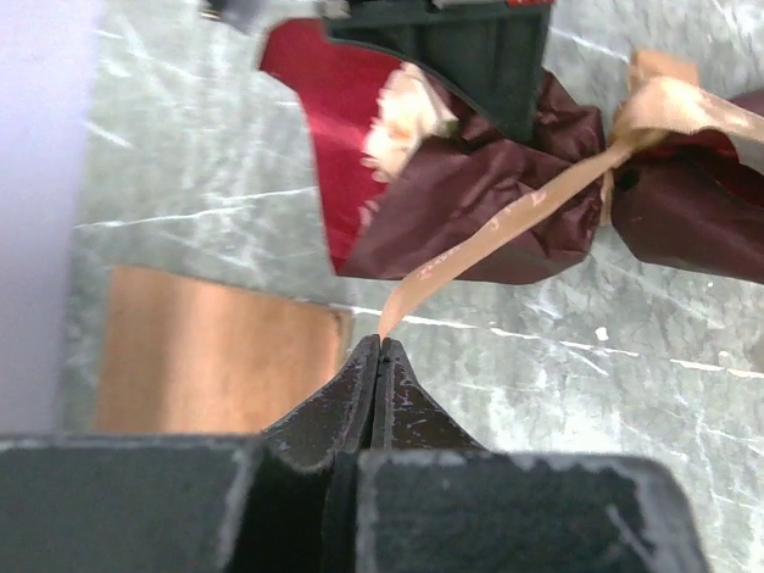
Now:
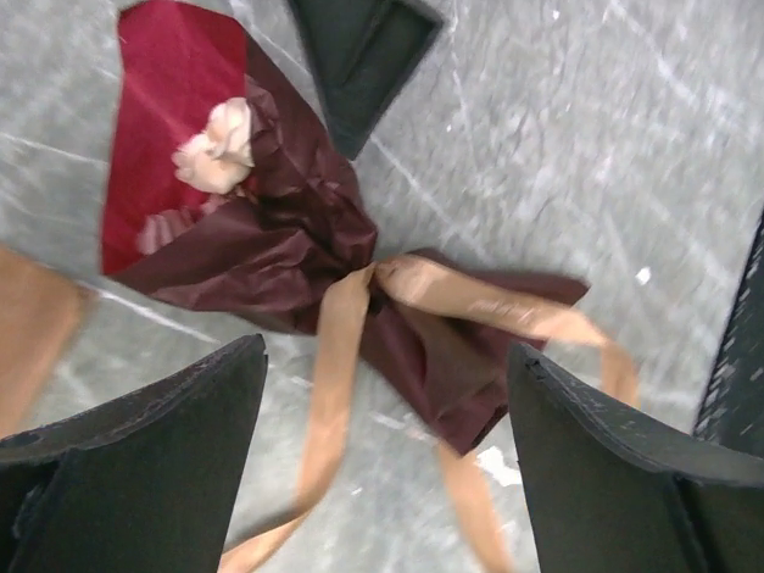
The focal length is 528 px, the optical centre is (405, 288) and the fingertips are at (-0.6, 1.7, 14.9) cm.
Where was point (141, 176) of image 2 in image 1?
[345, 185]
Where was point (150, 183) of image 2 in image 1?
[353, 188]
